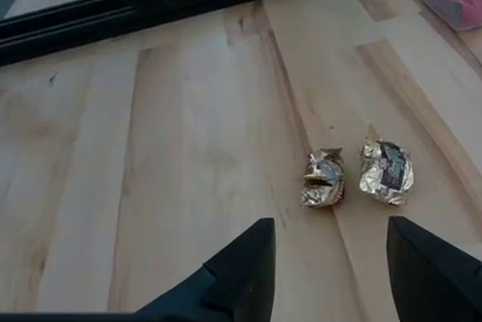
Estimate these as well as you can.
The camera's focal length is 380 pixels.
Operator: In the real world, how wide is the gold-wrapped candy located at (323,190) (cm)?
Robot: 2.3 centimetres
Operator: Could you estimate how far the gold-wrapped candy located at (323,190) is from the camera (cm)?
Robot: 22.6 centimetres
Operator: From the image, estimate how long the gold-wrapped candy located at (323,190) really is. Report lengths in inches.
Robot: 1.4 inches
